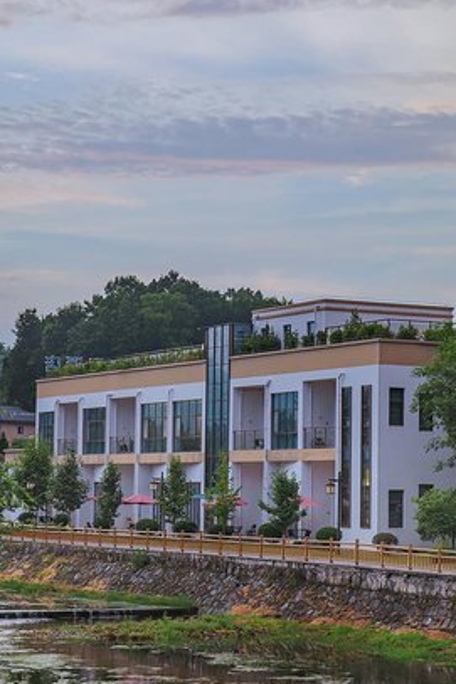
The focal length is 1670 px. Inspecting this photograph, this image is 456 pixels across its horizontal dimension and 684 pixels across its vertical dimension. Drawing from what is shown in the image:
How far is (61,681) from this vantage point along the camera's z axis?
41.3m

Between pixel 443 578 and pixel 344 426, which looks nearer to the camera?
pixel 443 578

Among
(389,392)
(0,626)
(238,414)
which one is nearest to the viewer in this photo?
(0,626)

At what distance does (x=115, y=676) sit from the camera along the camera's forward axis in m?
42.7

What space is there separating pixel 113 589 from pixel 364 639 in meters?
20.7

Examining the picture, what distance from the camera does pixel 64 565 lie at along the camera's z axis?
246 feet

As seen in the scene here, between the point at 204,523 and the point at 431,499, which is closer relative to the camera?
the point at 431,499

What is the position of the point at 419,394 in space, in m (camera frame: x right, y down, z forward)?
(7.06, 1.92, 61.17)

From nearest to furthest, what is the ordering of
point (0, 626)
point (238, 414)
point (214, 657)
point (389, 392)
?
point (214, 657) < point (0, 626) < point (389, 392) < point (238, 414)

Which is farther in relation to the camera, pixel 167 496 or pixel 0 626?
pixel 167 496

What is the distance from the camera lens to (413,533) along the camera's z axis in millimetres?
65107

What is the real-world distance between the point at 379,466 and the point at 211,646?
55.5 ft

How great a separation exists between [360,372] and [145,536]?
1178 centimetres

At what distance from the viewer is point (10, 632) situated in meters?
53.3

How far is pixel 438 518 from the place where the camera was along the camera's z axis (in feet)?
181

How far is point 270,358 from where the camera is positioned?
7486 cm

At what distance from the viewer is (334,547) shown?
56.7 metres

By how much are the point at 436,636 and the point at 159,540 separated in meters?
22.8

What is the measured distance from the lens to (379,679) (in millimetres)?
42402

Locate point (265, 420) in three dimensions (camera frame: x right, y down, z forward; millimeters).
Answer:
(1670, 3569, 75077)

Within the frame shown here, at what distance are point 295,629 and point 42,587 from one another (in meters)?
21.7

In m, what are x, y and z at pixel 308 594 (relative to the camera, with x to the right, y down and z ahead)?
(2.71, 8.47, 55.73)

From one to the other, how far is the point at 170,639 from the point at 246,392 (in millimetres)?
27505
